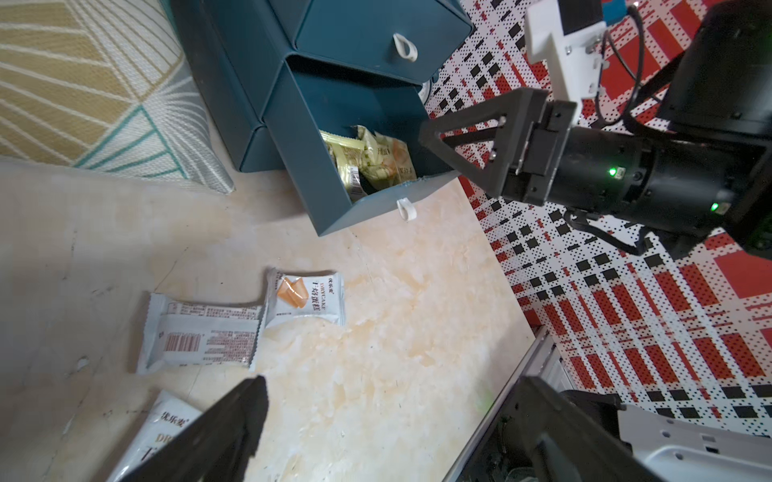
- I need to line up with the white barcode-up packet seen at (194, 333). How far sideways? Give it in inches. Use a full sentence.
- The lateral shift required before the jaws line up with the white barcode-up packet seen at (194, 333) is 5.9 in to the left.
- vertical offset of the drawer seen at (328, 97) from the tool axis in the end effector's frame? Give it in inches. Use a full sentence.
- The TCP, moving up or down in the gripper's frame to center on the drawer seen at (328, 97), needs to go 3.2 in up.
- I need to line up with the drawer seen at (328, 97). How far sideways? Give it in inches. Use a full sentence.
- The lateral shift required before the jaws line up with the drawer seen at (328, 97) is 2.8 in to the left.
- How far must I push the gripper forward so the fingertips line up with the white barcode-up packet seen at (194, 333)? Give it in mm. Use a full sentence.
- Along the tool axis, the white barcode-up packet seen at (194, 333) sits beyond the tool tip by 91 mm.
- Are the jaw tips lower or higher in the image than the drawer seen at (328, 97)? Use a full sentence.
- In the image, the jaw tips appear lower than the drawer seen at (328, 97).
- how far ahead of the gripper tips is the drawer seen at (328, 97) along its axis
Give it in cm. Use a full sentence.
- For the fingertips to be even with the drawer seen at (328, 97), the arm must advance 28.2 cm.
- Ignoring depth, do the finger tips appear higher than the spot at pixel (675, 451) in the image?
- Yes.
